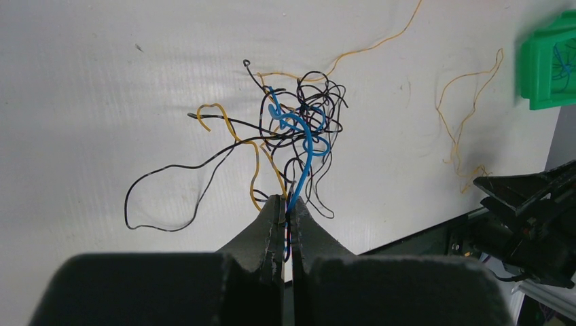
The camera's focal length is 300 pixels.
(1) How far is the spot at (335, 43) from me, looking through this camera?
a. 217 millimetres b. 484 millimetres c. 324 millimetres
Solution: c
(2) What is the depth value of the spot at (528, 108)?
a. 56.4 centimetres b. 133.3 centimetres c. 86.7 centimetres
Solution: a
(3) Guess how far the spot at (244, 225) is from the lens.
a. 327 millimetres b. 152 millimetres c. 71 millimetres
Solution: a
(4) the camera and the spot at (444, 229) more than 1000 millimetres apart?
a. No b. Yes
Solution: a
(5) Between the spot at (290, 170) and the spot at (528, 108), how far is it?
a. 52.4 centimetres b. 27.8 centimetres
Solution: a
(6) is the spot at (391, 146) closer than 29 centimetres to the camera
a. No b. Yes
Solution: a
